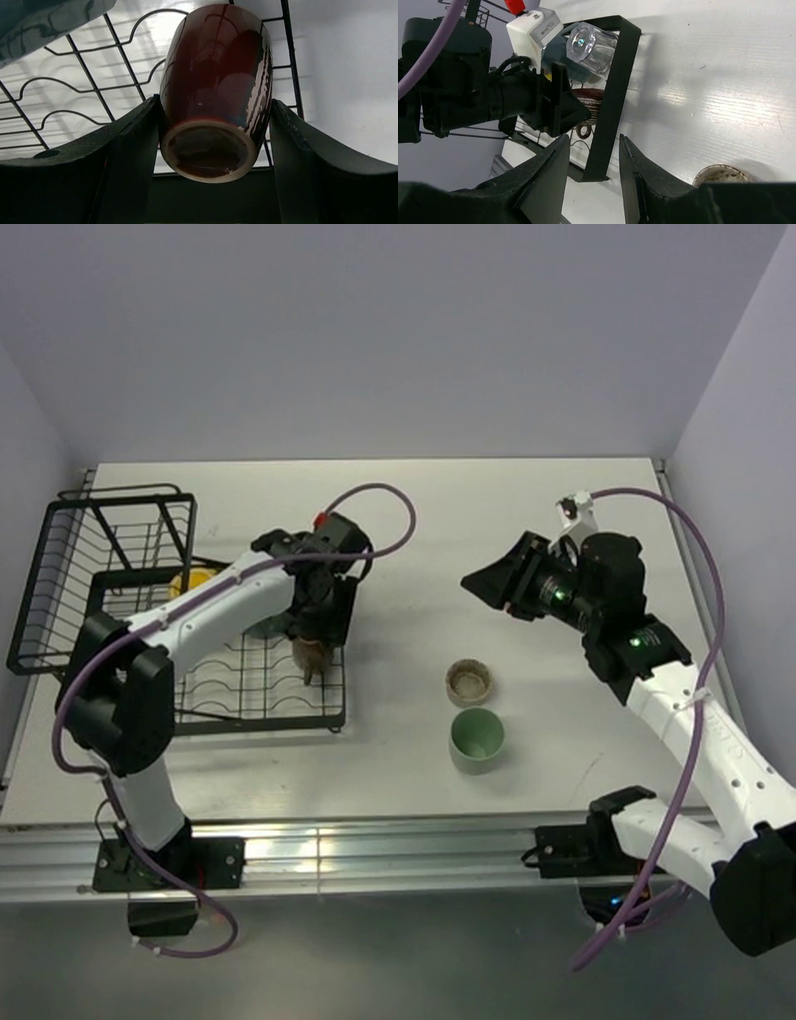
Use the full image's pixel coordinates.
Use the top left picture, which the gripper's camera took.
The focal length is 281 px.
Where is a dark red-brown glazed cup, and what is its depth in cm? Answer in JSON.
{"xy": [214, 105], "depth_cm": 11.2}
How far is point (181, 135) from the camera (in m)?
0.114
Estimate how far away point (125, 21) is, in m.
0.223
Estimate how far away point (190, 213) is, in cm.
23.1
